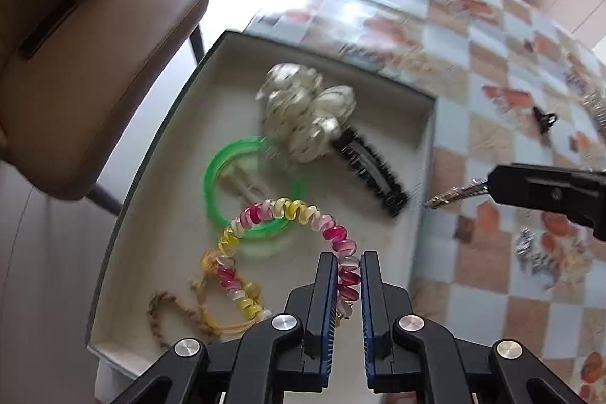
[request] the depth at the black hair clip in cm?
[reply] 25.3 cm.
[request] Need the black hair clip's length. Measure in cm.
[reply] 8.0 cm.
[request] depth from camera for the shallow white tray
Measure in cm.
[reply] 25.9 cm.
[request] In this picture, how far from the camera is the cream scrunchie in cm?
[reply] 21.9 cm.
